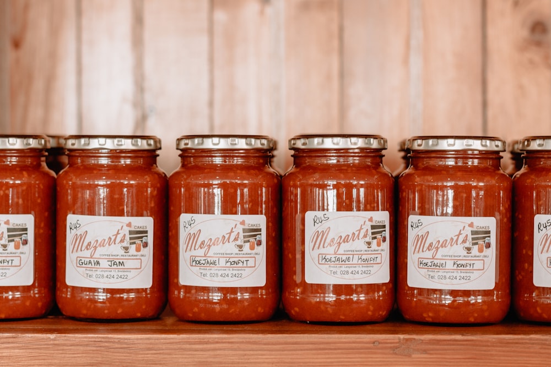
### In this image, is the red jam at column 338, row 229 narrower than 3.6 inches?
yes

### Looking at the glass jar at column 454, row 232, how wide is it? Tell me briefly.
The glass jar at column 454, row 232: about 2.8 inches.

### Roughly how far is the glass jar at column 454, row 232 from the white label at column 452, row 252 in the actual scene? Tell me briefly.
They're about 0.5 inches apart.

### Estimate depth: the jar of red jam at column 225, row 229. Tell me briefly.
Estimated at 24.1 inches.

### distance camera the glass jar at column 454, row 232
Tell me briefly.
Looks like 23.8 inches.

